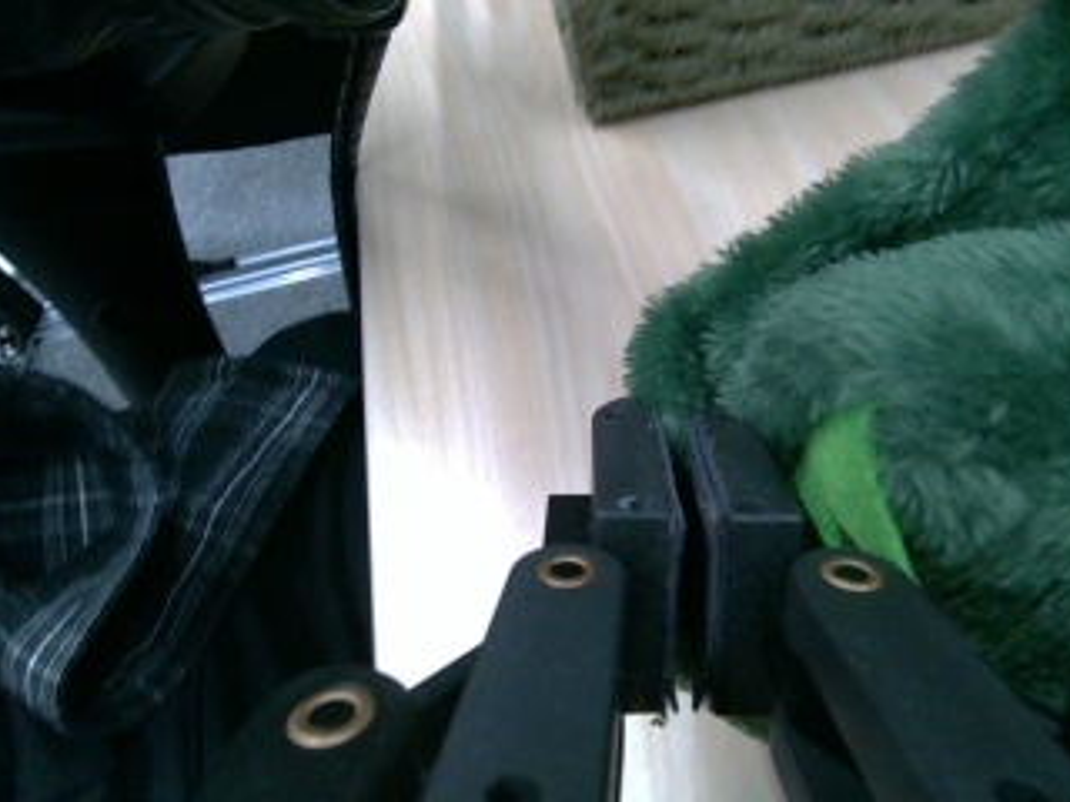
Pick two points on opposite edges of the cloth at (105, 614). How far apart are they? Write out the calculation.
Actual span: about 10.2 cm
Opposite edges: (99, 734), (117, 417)
Span in pixels = sqrt((117 - 99)^2 + (734 - 417)^2) = 318 px
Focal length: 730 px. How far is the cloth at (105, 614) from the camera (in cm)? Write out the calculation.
Distance = focal length * actual span / span in pixels = 730 * 10.2 / 318 = 23.4 cm
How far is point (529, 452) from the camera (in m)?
0.186
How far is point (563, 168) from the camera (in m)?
0.250
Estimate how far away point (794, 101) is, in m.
0.253
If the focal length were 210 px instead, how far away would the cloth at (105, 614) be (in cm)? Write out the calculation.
Distance = focal length * actual span / span in pixels = 210 * 10.2 / 318 = 6.7 cm
